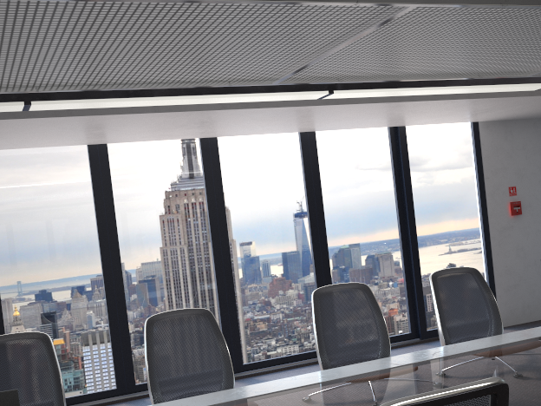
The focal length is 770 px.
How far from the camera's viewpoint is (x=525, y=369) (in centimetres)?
370

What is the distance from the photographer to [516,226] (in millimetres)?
9492

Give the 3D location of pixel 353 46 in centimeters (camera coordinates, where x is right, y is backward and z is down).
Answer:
(36, -331, -67)

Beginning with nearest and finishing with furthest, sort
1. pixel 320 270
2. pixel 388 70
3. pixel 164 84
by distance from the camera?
pixel 164 84
pixel 388 70
pixel 320 270

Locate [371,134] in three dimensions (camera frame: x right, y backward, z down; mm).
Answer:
(1174, -8927, -798)

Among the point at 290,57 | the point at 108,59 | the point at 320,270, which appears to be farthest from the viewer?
the point at 320,270

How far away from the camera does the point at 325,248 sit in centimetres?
860

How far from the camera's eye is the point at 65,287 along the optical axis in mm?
7585

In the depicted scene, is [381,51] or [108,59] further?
[381,51]

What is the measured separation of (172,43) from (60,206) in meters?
4.99

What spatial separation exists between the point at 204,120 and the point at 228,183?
166 cm

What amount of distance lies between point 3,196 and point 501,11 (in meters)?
5.67

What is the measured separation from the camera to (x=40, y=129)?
20.6 feet

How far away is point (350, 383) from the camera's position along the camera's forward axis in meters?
3.85

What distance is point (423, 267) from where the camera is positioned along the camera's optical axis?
29.5ft

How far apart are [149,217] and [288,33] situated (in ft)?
17.0

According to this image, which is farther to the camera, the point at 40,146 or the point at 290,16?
the point at 40,146

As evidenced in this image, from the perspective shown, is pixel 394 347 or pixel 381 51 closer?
pixel 381 51

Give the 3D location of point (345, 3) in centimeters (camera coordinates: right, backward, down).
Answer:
(25, -255, -65)

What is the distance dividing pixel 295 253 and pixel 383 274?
1146 millimetres

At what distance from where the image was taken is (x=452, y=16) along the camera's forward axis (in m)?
2.97

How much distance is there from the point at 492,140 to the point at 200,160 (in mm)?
3707

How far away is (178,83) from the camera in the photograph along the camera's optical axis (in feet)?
12.2
